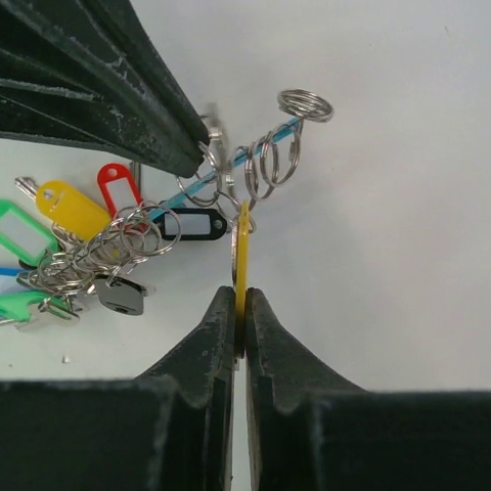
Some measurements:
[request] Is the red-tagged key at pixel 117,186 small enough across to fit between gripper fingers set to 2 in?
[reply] yes
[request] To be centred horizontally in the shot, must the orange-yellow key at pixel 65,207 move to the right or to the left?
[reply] right
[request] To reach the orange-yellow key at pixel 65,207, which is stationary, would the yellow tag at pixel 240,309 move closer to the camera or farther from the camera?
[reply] farther
